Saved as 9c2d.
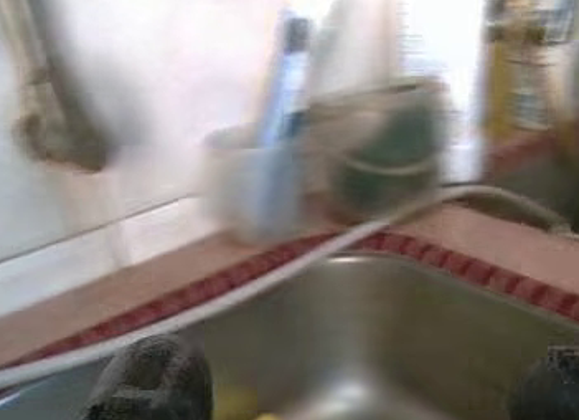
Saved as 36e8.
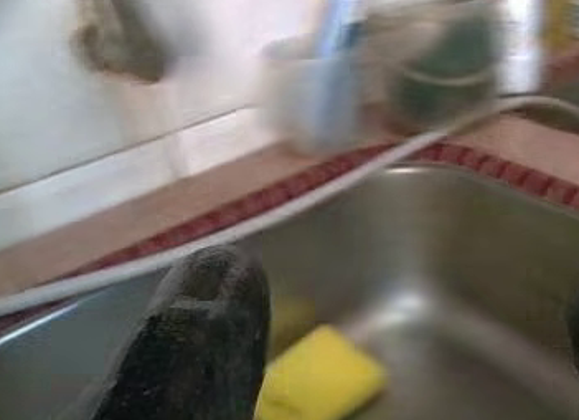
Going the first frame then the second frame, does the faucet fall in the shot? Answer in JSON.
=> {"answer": "no"}
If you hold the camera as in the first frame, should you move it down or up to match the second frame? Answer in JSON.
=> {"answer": "down"}
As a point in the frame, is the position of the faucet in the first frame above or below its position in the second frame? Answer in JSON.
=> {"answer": "below"}
